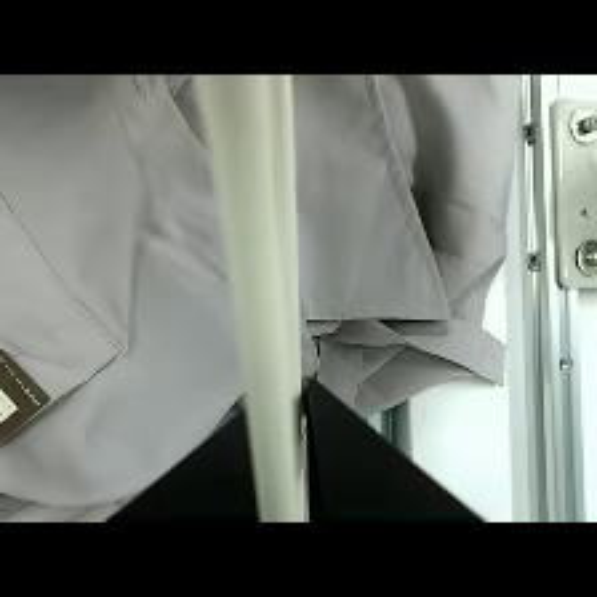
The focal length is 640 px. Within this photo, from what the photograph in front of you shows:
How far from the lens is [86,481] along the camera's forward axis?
24.0cm

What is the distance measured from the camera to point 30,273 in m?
0.244

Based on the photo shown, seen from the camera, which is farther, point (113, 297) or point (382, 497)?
point (113, 297)

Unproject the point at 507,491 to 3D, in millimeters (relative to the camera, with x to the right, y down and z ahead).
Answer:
(120, 96, 335)

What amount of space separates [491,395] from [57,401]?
215 millimetres

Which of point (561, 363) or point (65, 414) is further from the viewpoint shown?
point (561, 363)

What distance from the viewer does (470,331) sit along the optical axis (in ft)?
1.027

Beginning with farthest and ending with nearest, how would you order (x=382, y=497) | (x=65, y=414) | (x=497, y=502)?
(x=497, y=502)
(x=65, y=414)
(x=382, y=497)

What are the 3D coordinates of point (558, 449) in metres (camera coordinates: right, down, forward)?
(0.149, 0.075, 0.340)

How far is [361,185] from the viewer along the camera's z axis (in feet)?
0.954

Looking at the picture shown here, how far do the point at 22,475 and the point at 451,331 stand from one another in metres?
0.195

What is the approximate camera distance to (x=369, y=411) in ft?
0.963

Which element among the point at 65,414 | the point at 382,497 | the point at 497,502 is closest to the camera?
the point at 382,497

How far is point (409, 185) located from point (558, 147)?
9.2cm

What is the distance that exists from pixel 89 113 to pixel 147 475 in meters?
0.142

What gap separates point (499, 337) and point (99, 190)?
213 millimetres

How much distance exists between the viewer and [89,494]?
0.783ft

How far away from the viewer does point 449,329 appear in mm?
303

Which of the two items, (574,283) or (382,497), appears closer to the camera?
(382,497)

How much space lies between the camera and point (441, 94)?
30.4 cm

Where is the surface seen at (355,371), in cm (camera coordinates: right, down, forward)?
(3.5, 2.9, 29.3)

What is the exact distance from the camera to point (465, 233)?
12.01 inches

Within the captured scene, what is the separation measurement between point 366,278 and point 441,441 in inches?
3.84
